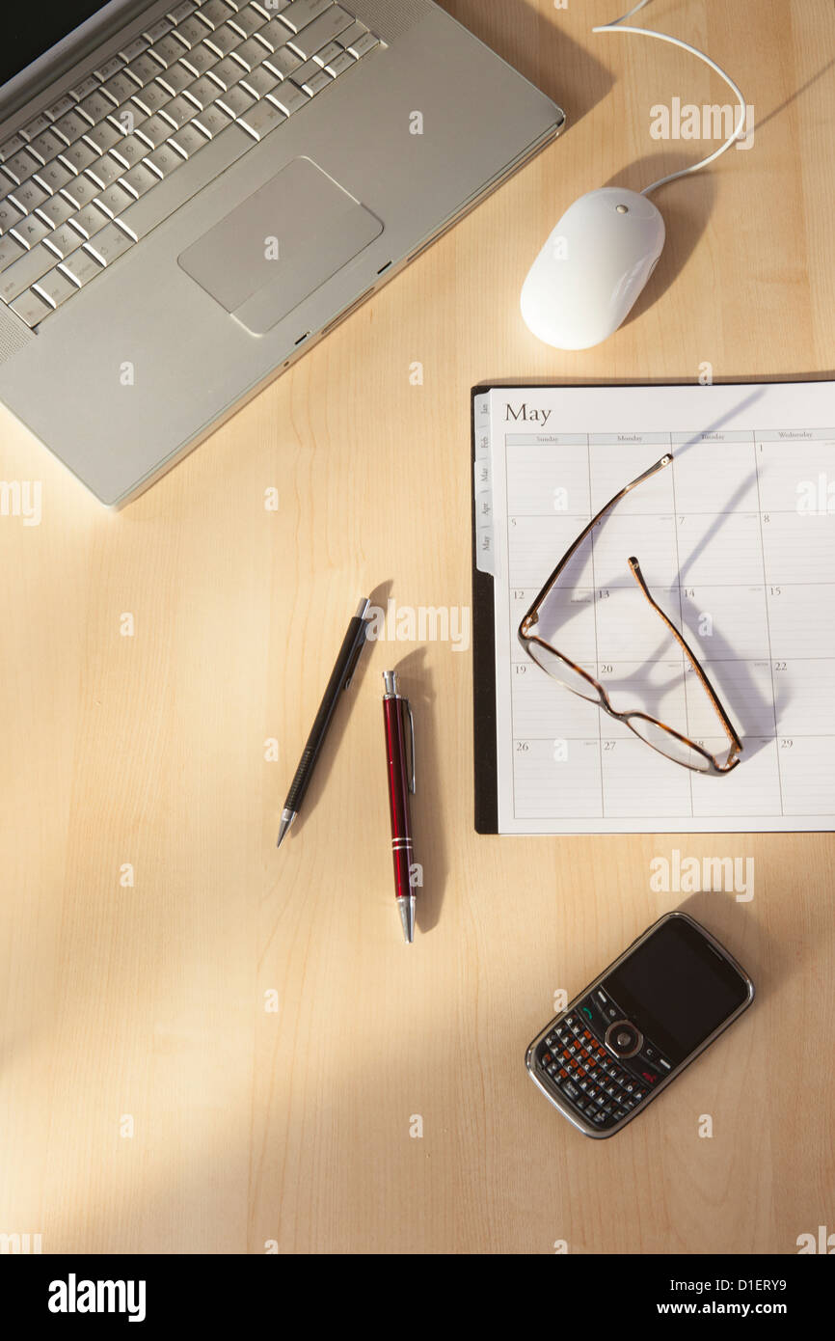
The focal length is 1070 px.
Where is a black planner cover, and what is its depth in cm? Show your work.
Position in the image: (481, 672)
Opposite edges: (473, 387), (490, 833)
Span in pixels = √((490 - 473)² + (833 - 387)²) = 446 px
Actual span ≈ 25.3 cm
Depth = focal length · actual span / span in pixels = 1070 · 25.3 / 446 = 60.7 cm
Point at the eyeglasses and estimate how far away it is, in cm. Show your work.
Position in the image: (597, 690)
Opposite edges: (564, 556), (696, 770)
Span in pixels = √((696 - 564)² + (770 - 556)²) = 251 px
Actual span ≈ 14.1 cm
Depth = focal length · actual span / span in pixels = 1070 · 14.1 / 251 = 60.1 cm
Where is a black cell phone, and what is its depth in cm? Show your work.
Position in the image: (638, 1026)
Opposite edges: (555, 1107), (721, 945)
Span in pixels = √((721 - 555)² + (1107 - 945)²) = 232 px
Actual span ≈ 12.2 cm
Depth = focal length · actual span / span in pixels = 1070 · 12.2 / 232 = 56.3 cm
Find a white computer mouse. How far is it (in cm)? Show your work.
Position in the image: (593, 268)
Opposite edges: (545, 341), (641, 196)
Span in pixels = √((641 - 545)² + (341 - 196)²) = 174 px
Actual span ≈ 9.8 cm
Depth = focal length · actual span / span in pixels = 1070 · 9.8 / 174 = 60.3 cm
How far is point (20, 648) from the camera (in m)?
0.623
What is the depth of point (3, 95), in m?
0.628
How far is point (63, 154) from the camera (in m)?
0.633
